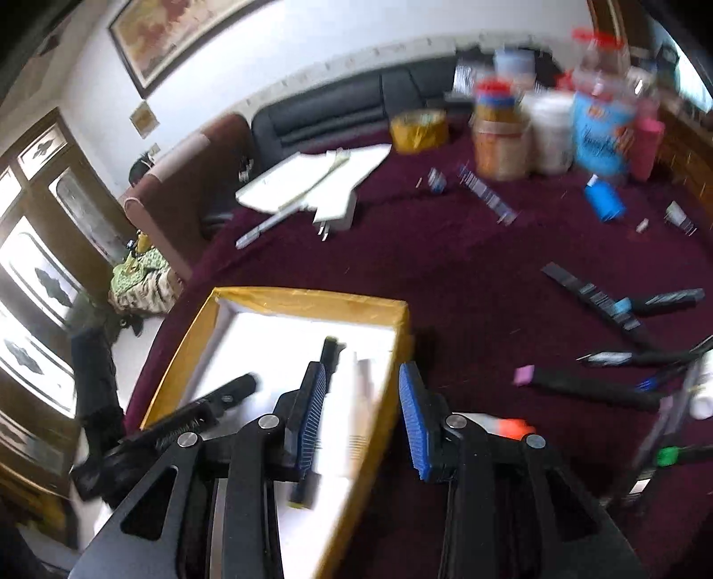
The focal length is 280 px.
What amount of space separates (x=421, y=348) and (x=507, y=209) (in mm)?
204

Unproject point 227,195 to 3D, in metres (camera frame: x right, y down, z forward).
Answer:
(-0.702, -0.571, 1.284)

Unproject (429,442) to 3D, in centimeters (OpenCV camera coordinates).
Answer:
(2.1, 4.1, 7.1)

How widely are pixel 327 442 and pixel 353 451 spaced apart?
0.024 m

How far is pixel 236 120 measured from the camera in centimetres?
135.7

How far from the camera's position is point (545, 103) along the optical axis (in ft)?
0.774

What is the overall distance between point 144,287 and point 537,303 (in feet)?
6.664

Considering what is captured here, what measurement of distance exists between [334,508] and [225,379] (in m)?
0.172

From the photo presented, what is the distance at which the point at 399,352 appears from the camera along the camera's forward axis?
178mm

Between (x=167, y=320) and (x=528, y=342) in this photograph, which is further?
(x=167, y=320)

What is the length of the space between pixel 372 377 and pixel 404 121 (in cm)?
46.2

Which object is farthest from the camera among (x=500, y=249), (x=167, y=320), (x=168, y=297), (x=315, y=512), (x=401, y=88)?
(x=168, y=297)

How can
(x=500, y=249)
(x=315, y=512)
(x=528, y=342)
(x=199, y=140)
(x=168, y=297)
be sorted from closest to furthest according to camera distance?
1. (x=315, y=512)
2. (x=528, y=342)
3. (x=500, y=249)
4. (x=199, y=140)
5. (x=168, y=297)

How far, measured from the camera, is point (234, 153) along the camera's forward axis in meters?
1.368

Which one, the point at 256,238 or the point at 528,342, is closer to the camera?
the point at 528,342

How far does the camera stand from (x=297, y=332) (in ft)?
0.851

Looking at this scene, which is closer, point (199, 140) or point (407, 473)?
point (407, 473)

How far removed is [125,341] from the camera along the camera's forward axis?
6.249 feet

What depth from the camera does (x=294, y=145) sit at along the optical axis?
4.344 ft

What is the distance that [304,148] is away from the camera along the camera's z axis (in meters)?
1.301

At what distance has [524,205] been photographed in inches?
10.77

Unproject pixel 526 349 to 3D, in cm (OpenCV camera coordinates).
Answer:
(13.3, 3.8, 18.4)

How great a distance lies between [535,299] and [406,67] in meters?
1.390
